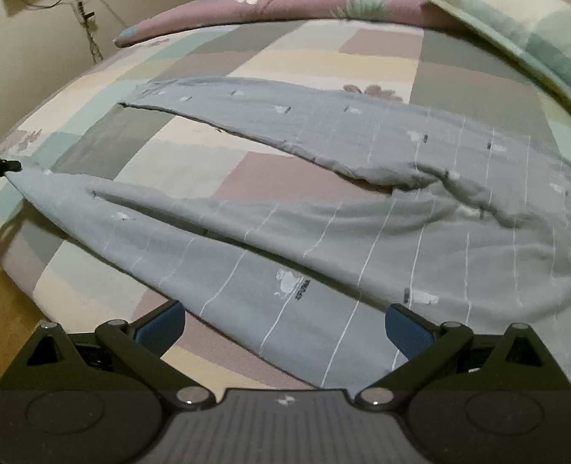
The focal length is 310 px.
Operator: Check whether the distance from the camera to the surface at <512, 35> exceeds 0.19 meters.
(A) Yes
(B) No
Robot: A
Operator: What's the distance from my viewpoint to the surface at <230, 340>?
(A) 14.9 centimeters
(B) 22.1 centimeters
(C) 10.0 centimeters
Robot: B
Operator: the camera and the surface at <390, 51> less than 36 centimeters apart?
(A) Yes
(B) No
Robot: B
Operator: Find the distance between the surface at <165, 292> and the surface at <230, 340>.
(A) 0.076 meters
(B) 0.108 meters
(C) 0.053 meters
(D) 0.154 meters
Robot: A
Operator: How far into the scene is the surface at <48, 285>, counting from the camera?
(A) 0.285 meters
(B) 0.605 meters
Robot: A
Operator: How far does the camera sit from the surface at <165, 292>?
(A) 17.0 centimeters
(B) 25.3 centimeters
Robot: B
